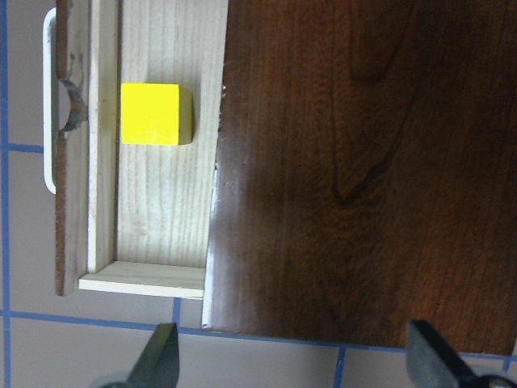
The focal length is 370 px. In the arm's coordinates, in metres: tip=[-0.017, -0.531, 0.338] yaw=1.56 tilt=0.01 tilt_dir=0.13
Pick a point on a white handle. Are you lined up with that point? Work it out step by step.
White handle: at (51, 123)
Going straight down, the gripper lands at: (277, 249)
Error right in the image ≈ -0.198 m
Error up in the image ≈ 0.106 m
Image right, in the arm's axes = (cos(yaw), sin(yaw)) = (cos(1.56), sin(1.56)) = (0.011, 1.000)
Image up, in the arm's axes = (-sin(yaw), cos(yaw)) = (-1.000, 0.011)
Move = error right * image right + error up * image up = -0.198 * (0.011, 1.000) + 0.106 * (-1.000, 0.011) = (-0.108, -0.197) m
Goal = tip + move = (-0.017, -0.531) + (-0.108, -0.197) = (-0.125, -0.728) m
Length of the move = sqrt((-0.108)^2 + (-0.197)^2) = 0.225 m
Lined up (within 0.02 m)? 0.225 >= 0.02, so no
